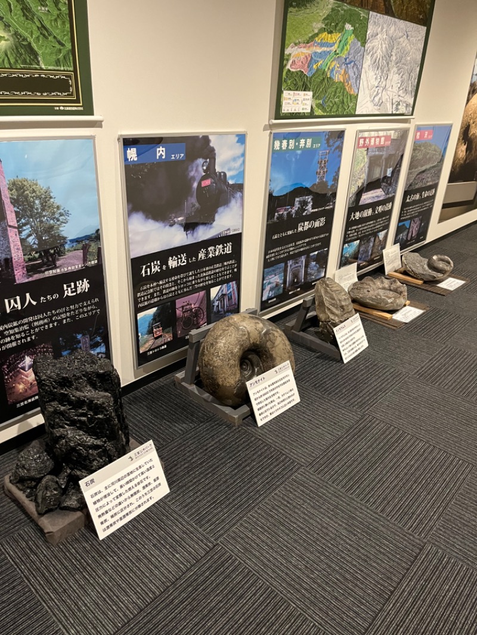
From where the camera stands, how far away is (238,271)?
289 centimetres

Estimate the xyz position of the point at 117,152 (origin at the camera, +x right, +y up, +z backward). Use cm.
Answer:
(-54, 74, -207)

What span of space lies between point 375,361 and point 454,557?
141cm

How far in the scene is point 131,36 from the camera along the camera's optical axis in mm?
1927

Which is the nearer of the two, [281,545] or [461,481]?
[281,545]

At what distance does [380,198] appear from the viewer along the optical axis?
397 cm

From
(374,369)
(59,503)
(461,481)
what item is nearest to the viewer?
(59,503)

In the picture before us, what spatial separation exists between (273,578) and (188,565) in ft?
1.01

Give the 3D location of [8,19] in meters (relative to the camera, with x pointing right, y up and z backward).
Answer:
(-0.79, 1.02, -1.59)

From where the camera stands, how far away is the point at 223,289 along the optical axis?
2840 mm

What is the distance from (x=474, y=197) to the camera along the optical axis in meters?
5.89

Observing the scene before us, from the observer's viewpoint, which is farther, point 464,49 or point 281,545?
point 464,49

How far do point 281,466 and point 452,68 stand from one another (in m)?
4.03

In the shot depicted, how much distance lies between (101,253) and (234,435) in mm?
1094

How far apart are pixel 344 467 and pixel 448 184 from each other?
163 inches

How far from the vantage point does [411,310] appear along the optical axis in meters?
3.70

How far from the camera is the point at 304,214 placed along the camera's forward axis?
322 cm

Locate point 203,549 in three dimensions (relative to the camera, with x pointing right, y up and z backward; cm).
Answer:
(-13, -87, -174)

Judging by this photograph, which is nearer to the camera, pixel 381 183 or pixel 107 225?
pixel 107 225

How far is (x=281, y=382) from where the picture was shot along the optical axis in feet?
8.09

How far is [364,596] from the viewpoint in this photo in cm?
160

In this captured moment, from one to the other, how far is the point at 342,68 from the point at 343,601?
2.98 metres

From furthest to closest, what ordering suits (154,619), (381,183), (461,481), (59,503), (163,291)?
(381,183), (163,291), (461,481), (59,503), (154,619)
